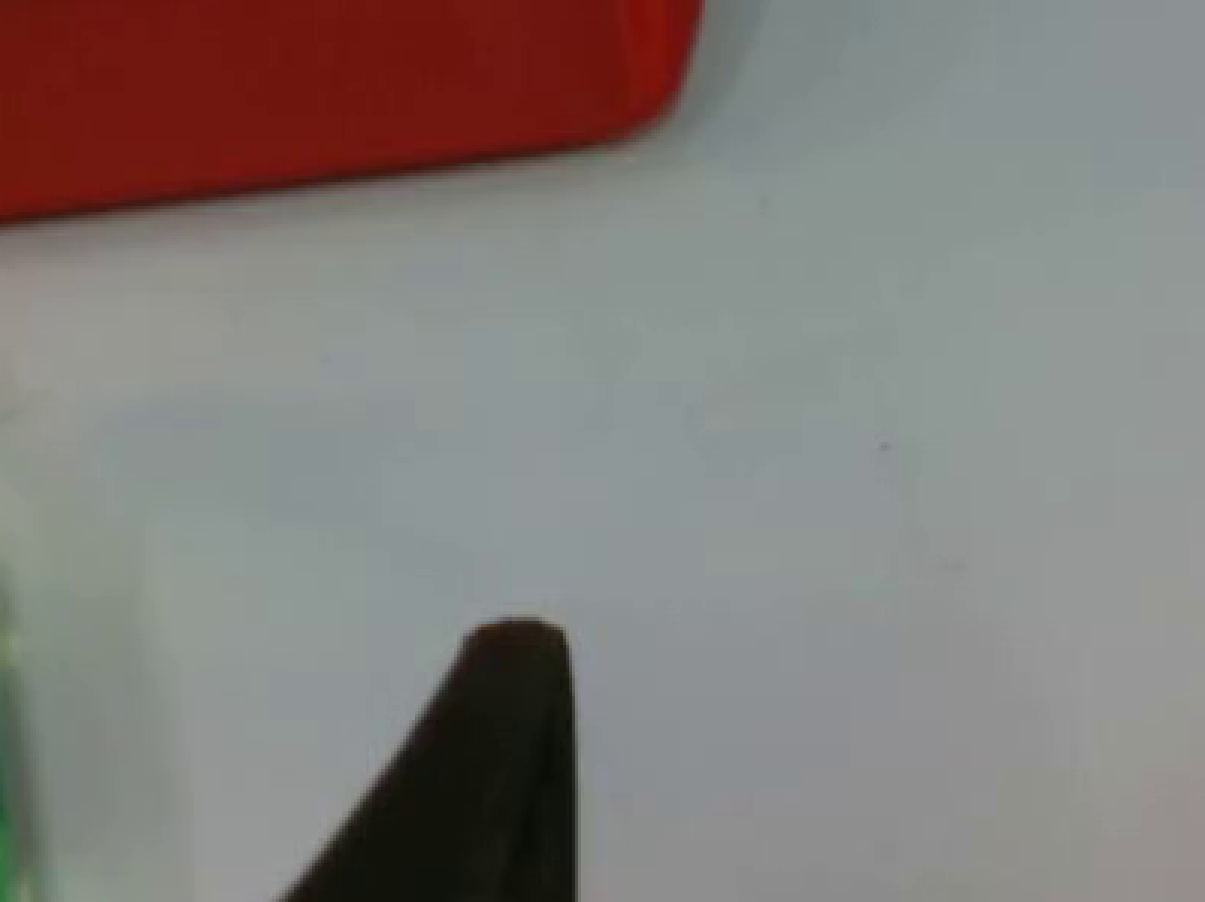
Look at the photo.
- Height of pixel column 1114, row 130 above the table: 0 mm.
